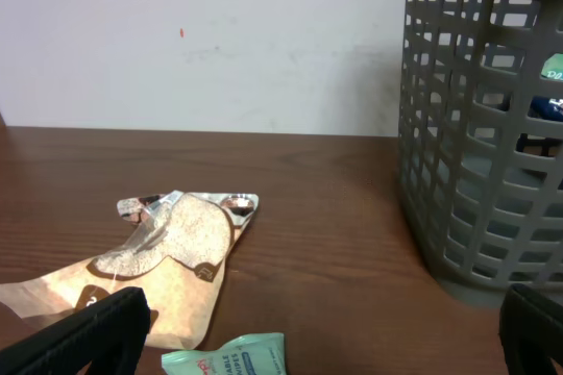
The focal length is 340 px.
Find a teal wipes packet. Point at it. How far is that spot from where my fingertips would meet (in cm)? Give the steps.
Where the fingertips would meet: pixel (304, 308), depth ≈ 9.5 cm
Teal wipes packet: pixel (250, 355), depth ≈ 22.6 cm
Forward = object depth − fingertip depth = 22.6 − 9.5 = 13.1 cm
Right of the fingertips ≈ -3.7 cm
Down from the fingertips ≈ 7.8 cm
Straight-line distance = √(forward² + right² + down²) = √(13.1² + (-3.7)² + 7.8²) = 15.7 cm
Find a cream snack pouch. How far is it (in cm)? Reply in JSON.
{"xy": [167, 261], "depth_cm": 30.9}
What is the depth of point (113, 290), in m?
0.276
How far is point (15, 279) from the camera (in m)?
0.315
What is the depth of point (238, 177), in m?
0.485
